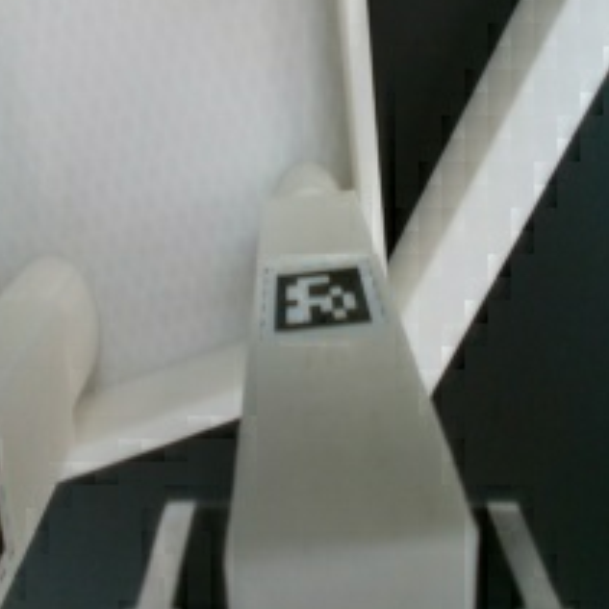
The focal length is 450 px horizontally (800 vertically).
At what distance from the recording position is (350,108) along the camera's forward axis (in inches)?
6.26

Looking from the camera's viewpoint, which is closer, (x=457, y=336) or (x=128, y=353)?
(x=457, y=336)

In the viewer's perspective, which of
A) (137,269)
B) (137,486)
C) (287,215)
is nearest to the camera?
(287,215)

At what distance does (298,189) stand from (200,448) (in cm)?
8.1

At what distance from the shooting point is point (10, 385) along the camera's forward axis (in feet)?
0.419

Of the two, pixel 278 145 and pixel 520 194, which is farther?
pixel 278 145

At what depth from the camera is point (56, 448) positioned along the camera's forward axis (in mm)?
154

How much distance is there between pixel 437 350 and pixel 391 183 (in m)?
0.042

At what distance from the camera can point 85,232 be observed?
0.177 m

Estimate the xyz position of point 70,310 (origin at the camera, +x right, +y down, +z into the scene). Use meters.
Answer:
(-0.085, 0.001, 0.167)

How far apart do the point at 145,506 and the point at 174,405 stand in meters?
0.047

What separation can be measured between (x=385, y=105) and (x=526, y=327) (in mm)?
83

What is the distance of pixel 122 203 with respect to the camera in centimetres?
17.5

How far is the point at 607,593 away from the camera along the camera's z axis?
22.6 cm

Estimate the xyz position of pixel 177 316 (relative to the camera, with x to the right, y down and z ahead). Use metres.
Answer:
(-0.051, 0.003, 0.185)

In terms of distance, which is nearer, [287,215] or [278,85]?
[287,215]

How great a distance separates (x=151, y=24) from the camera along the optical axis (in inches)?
6.38

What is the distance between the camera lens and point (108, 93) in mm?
167

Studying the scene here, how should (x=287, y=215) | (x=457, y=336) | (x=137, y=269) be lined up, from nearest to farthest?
(x=287, y=215) < (x=457, y=336) < (x=137, y=269)

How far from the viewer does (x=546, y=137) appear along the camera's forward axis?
5.76 inches

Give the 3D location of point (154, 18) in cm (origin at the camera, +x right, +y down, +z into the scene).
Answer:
(-5.3, -5.7, 16.2)

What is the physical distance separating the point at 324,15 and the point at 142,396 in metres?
0.108
